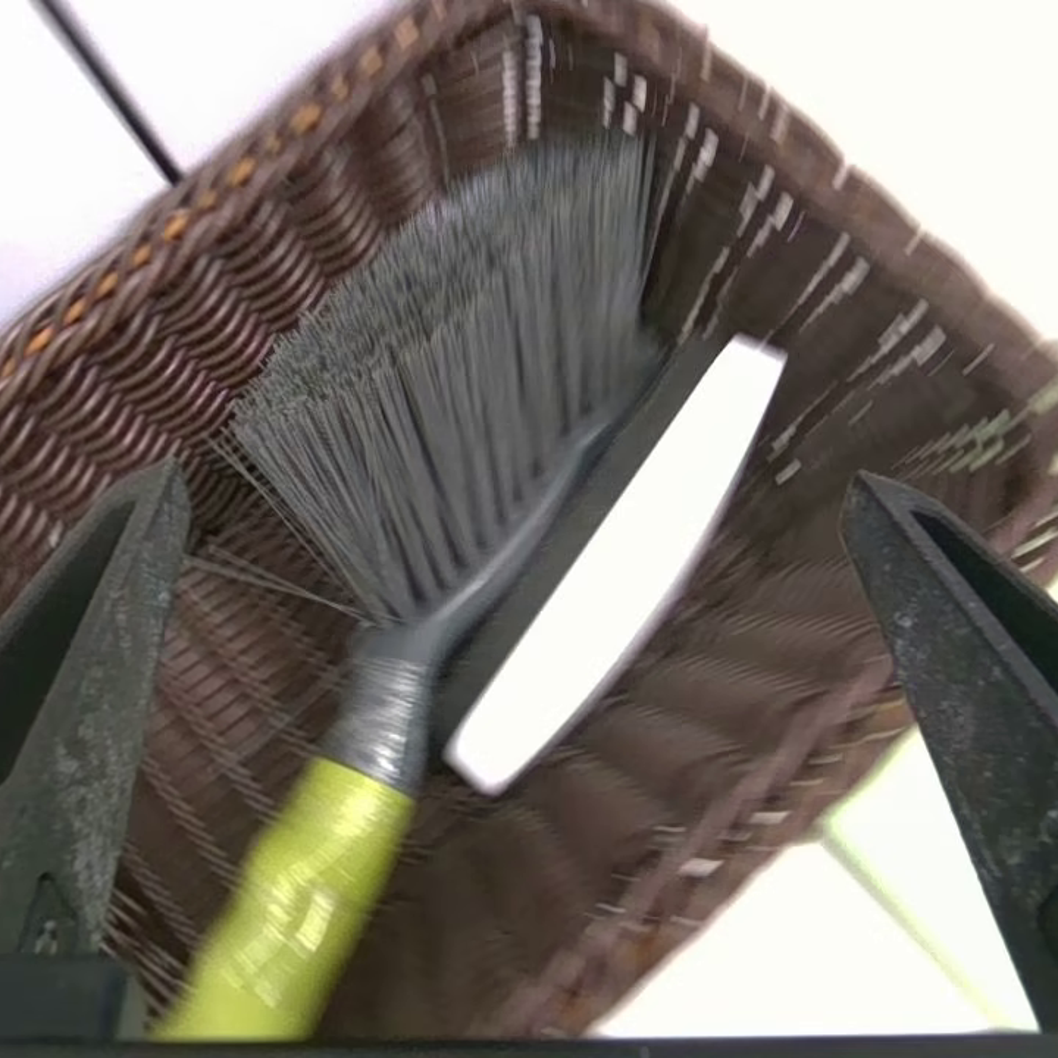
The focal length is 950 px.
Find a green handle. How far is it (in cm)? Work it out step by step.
Position in the image: (279, 945)
Edges: (233, 892), (351, 953)
Span in the image = sqrt((351 - 233)^2 + (953 - 892)^2) = 133 px
True span: about 3.0 cm
Depth = focal length * true span / span in the image = 950 * 3.0 / 133 = 21.4 cm
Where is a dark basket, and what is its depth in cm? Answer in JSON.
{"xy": [560, 879], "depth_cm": 21.4}
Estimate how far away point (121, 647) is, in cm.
9.7
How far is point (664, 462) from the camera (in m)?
0.236
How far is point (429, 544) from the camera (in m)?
0.226
